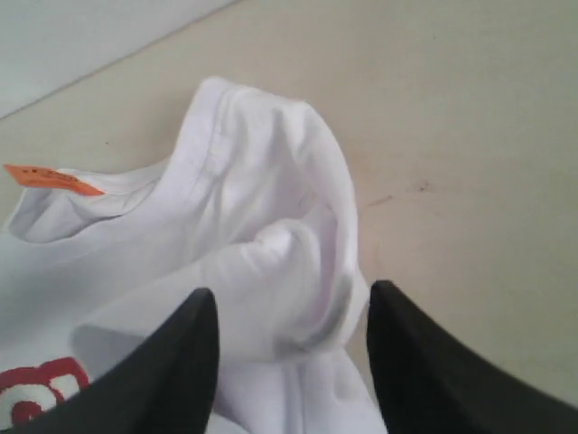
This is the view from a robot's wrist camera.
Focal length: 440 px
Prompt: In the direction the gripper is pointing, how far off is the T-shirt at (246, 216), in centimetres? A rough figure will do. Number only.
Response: 9

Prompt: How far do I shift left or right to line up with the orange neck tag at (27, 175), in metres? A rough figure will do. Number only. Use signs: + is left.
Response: 0.12

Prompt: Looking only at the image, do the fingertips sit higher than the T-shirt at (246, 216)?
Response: no

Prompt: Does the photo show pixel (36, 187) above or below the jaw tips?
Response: above

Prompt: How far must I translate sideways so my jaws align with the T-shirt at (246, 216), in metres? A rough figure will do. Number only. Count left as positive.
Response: 0.02

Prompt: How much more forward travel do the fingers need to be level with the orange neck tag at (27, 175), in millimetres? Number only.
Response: 100

